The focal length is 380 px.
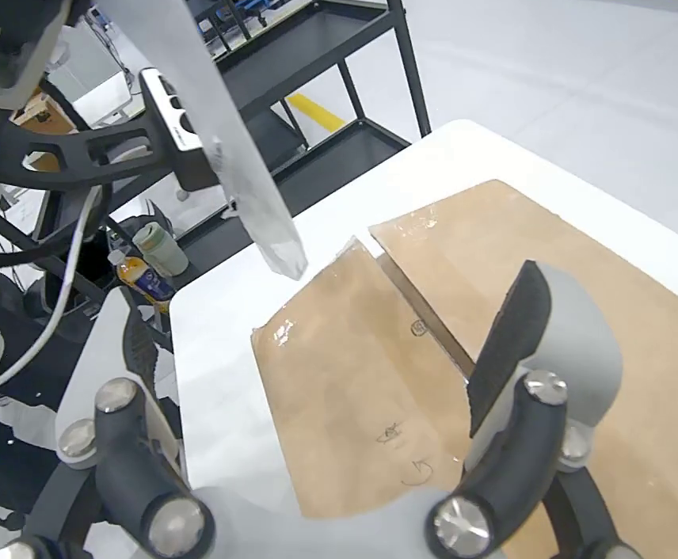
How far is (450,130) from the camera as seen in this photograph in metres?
0.619

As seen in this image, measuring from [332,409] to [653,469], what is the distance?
0.520ft

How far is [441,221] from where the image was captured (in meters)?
0.276

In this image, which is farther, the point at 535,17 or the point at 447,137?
the point at 535,17

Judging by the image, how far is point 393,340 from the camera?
234mm

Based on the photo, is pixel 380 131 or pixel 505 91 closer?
pixel 380 131

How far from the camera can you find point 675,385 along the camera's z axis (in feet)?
0.575

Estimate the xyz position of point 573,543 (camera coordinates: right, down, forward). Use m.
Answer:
(0.044, 0.050, 0.073)

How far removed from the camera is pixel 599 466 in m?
0.161

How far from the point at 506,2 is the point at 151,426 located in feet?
9.223

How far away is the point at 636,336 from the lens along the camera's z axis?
0.639 feet

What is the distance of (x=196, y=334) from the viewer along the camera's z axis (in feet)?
1.839

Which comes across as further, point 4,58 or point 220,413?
point 220,413

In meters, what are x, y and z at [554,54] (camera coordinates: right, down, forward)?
(0.986, -1.016, 1.611)

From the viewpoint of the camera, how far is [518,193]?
286 mm

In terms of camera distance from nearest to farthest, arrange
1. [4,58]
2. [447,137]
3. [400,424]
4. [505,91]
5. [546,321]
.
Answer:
[546,321]
[4,58]
[400,424]
[447,137]
[505,91]

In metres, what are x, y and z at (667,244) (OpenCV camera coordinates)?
(0.340, -0.033, 0.378)

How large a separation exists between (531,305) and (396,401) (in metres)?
0.149

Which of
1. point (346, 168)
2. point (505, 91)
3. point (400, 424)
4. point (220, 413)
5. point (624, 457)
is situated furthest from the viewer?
point (505, 91)

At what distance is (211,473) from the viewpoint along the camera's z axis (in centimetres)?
42.6

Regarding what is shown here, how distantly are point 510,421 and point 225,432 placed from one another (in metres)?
0.439

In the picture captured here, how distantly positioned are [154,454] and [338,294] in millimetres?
200

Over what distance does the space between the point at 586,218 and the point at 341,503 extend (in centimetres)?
40.8
